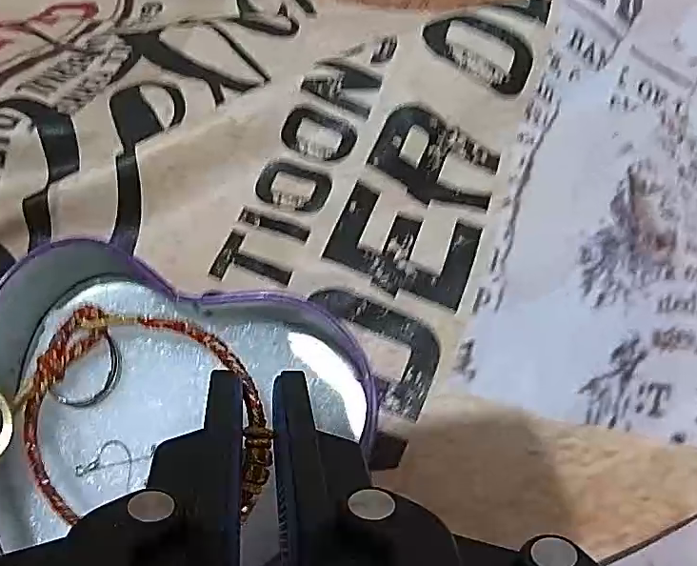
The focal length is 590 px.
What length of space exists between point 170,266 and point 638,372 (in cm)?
13.7

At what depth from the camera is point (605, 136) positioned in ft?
0.623

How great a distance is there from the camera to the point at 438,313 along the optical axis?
0.164m

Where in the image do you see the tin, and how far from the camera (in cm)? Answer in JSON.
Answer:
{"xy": [331, 370], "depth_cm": 13.2}

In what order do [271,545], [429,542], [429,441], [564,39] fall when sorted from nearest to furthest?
[429,542] → [271,545] → [429,441] → [564,39]

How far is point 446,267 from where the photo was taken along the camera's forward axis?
0.550ft

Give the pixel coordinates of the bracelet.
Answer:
(55, 379)

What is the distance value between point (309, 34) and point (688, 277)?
189 mm

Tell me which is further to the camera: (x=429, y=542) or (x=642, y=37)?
(x=642, y=37)

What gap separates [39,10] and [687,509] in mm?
382

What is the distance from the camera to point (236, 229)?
0.170 m

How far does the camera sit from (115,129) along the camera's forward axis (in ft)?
0.595

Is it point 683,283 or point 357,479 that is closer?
point 357,479

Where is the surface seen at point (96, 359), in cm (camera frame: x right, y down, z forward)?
(-6.2, 2.0, 13.6)

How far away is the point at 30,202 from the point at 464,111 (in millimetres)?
142

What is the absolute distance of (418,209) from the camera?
173 mm

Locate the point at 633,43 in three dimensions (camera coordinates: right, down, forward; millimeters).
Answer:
(121, -93, 206)

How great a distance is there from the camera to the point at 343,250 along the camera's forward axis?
0.167 meters

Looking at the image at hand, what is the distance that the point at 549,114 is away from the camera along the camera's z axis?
7.61 inches
